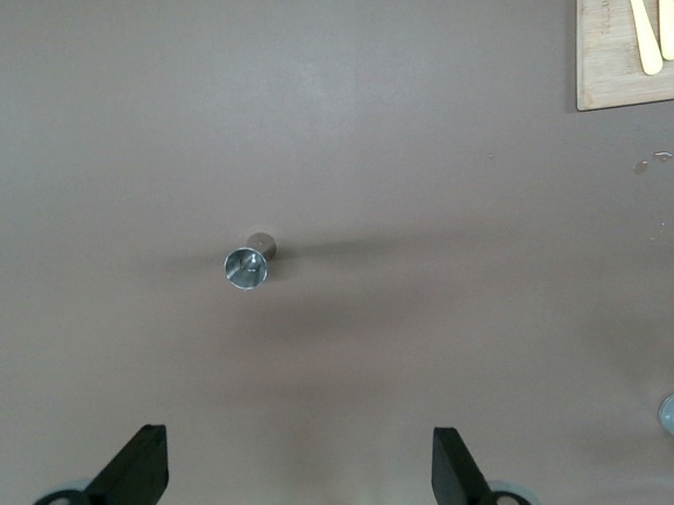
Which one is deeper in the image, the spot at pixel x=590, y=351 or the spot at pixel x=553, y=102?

The spot at pixel x=590, y=351

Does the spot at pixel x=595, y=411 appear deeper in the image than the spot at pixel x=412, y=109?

Yes

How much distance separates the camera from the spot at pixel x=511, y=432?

Approx. 69.5cm

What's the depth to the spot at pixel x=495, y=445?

Approx. 70.0cm

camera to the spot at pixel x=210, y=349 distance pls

Approx. 65.0cm

